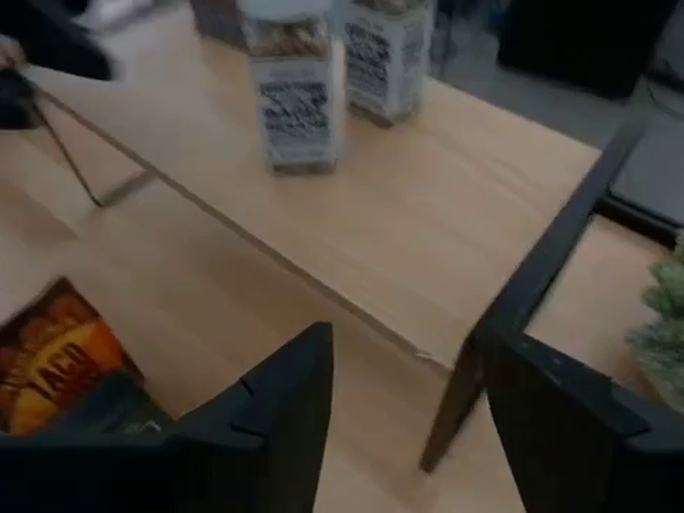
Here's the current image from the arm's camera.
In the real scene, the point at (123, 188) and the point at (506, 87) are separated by 196 centimetres, point to point.
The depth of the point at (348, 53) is 29 centimetres.
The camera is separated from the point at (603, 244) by 44 centimetres.
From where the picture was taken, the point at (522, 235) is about 25 centimetres away.
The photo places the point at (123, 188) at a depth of 50 centimetres.
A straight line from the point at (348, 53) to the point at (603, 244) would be 32 centimetres long.
